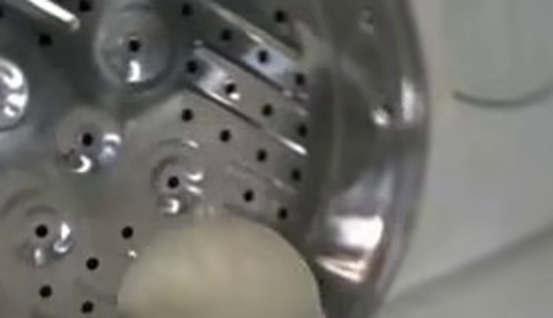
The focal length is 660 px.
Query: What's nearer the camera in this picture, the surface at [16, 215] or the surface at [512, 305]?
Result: the surface at [16, 215]
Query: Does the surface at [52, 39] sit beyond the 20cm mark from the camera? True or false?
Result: true
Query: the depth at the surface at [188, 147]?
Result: about 34.5cm
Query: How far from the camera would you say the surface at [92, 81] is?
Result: about 31.4cm
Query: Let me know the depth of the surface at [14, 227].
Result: about 31.3cm
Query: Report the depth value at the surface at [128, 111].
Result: about 32.6cm
